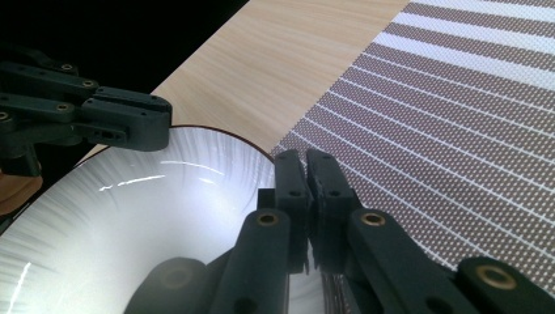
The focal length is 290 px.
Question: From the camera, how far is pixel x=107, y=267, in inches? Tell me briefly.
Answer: Looking through the camera, pixel x=107, y=267 is about 6.9in away.

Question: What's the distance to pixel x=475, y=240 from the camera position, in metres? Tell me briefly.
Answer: From the viewpoint of this photo, pixel x=475, y=240 is 0.120m away.

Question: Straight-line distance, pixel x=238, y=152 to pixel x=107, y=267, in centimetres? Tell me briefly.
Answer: The real-world distance between pixel x=238, y=152 and pixel x=107, y=267 is approximately 11.1cm.

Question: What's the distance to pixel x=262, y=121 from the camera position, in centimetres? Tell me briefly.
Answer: The estimated depth of pixel x=262, y=121 from the camera is 20.7cm.

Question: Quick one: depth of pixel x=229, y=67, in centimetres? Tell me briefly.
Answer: From the viewpoint of this photo, pixel x=229, y=67 is 25.9cm away.

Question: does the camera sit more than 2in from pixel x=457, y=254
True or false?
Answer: true

